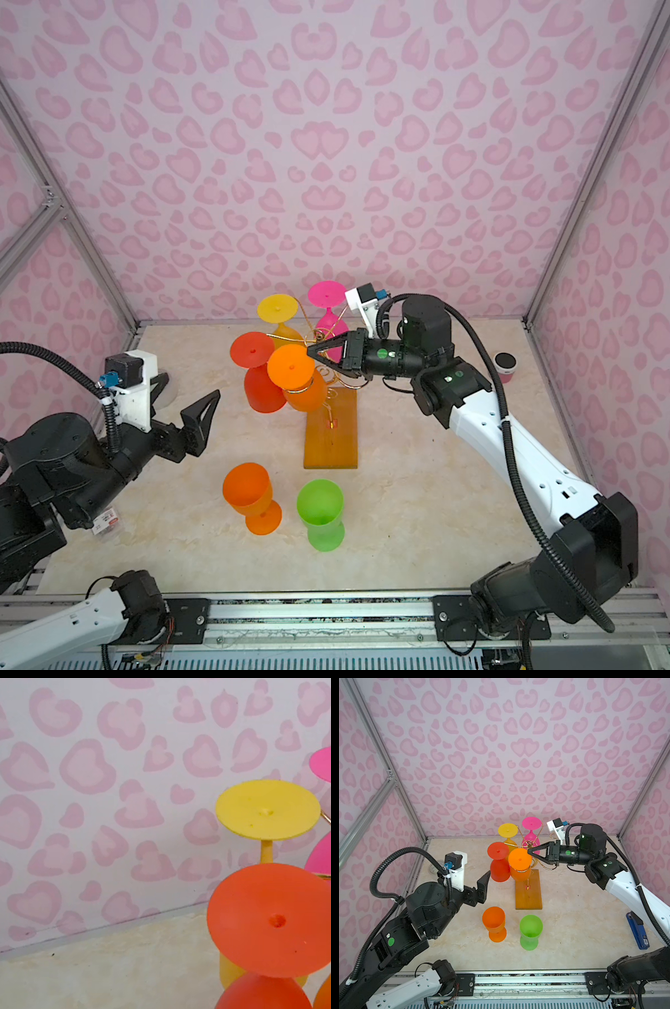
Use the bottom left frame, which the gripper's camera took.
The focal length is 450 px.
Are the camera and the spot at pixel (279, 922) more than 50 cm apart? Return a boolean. False
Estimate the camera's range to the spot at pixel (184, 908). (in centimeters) Roughly 77.1 cm.
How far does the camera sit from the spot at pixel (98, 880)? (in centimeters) Roughly 73.6 cm.
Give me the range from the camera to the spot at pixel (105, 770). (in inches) Roughly 25.8 in.
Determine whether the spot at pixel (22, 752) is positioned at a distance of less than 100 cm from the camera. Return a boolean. True
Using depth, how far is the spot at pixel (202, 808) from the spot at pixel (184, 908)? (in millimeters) Roughly 168 mm.
